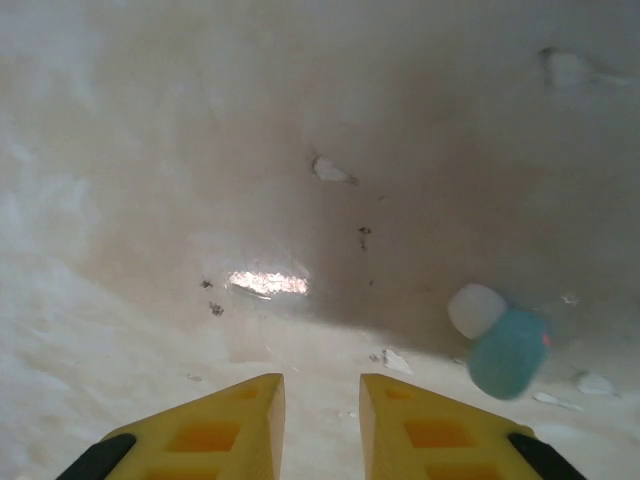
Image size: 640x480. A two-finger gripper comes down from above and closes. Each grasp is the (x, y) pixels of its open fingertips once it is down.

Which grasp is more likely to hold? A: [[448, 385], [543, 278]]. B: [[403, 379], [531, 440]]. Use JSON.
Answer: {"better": "A", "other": "misses"}

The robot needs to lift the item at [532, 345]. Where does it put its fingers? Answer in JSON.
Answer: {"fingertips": [[431, 311], [574, 375]]}

